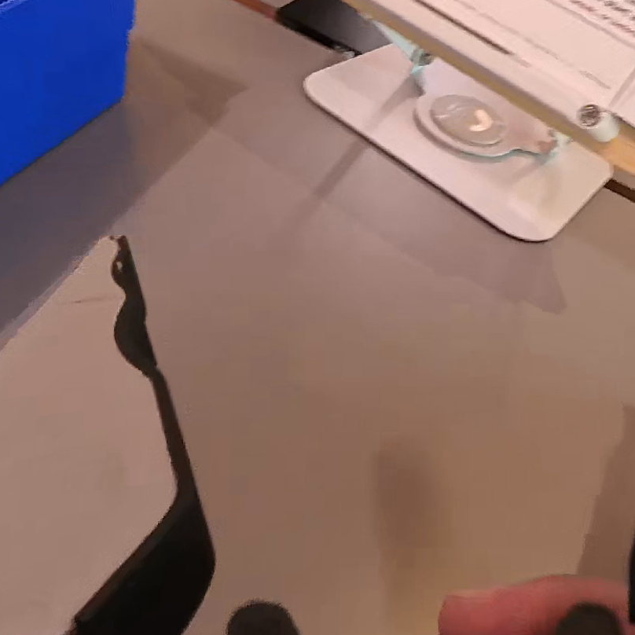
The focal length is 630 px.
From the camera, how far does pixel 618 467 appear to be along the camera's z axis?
0.32 meters

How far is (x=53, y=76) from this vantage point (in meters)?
0.35

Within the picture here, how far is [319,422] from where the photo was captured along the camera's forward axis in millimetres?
307

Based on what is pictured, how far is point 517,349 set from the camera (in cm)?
35.5

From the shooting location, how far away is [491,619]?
0.534ft

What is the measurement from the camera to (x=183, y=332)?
1.076 ft

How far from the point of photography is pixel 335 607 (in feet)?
0.84

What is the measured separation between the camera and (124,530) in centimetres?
7.4

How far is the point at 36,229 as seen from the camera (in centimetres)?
35.4
